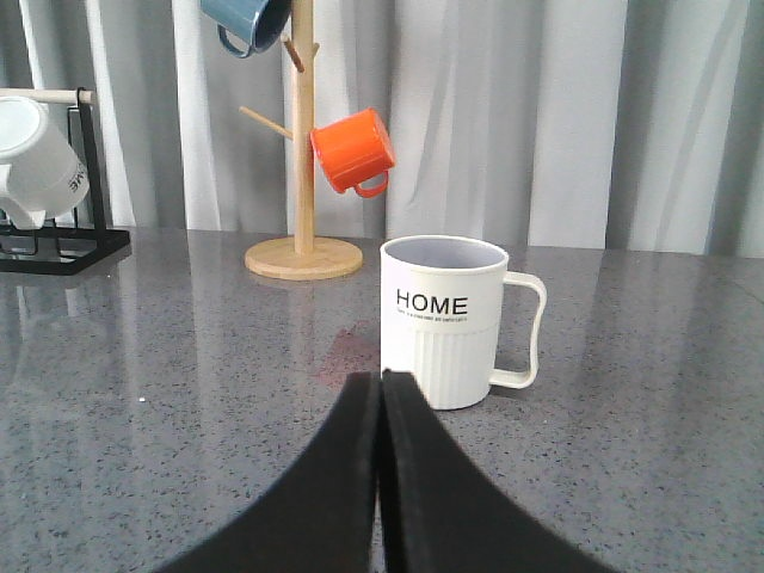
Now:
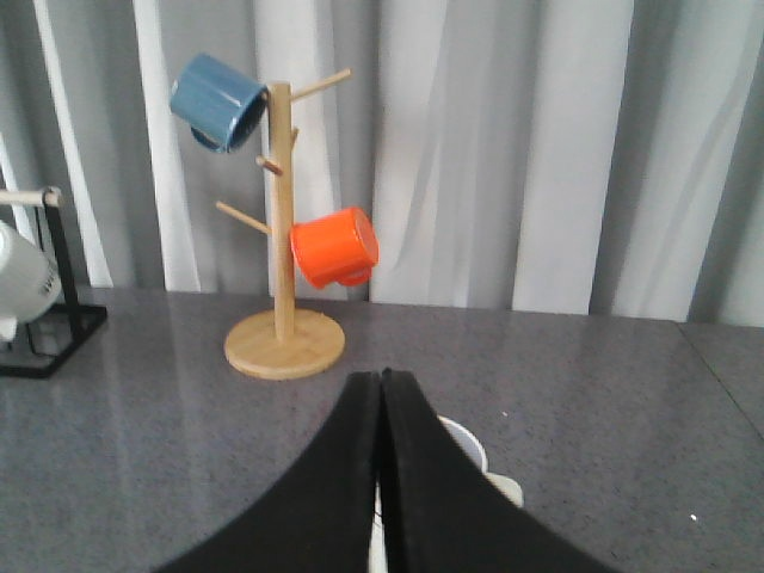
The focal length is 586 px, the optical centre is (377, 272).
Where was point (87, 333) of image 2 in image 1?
[111, 248]
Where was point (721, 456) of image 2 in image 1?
[747, 334]
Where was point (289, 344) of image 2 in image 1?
[308, 255]
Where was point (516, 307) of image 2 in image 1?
[532, 243]
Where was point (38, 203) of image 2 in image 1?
[71, 101]
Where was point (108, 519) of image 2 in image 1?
[126, 356]
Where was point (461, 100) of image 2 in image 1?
[476, 23]
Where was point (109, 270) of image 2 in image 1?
[131, 206]
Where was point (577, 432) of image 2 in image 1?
[597, 317]
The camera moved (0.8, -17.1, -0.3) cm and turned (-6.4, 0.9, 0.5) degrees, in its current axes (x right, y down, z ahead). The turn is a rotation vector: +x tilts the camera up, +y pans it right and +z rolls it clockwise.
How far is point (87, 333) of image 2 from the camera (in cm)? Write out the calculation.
Same point in image 1: (111, 248)
Lens distortion: small
With the camera's turn undone = (111, 248) rotated by (6.4, -0.9, -0.5) degrees = (96, 184)
Shift in y = 184 − 333 = -149 px
Pixels from centre = 184 − 272 = -88 px
Depth = (focal length × move down − pixels from centre × move ahead) ÷ shift = (586 × (-17.1) − (-88) × (-0.3)) ÷ (-149) = (-10020.6 − 26.4) ÷ (-149) = -10047 ÷ (-149) = 67.4 cm
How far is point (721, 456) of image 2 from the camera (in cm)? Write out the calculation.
Same point in image 1: (747, 334)
Lens distortion: small
With the camera's turn undone = (747, 334) rotated by (6.4, -0.9, -0.5) degrees = (733, 265)
Shift in y = 265 − 456 = -191 px
Pixels from centre = 265 − 272 = -7 px
Depth = (focal length × move down − pixels from centre × move ahead) ÷ shift = (586 × (-17.1) − (-7) × (-0.3)) ÷ (-191) = (-10020.6 − 2.1) ÷ (-191) = -10022.7 ÷ (-191) = 52.5 cm
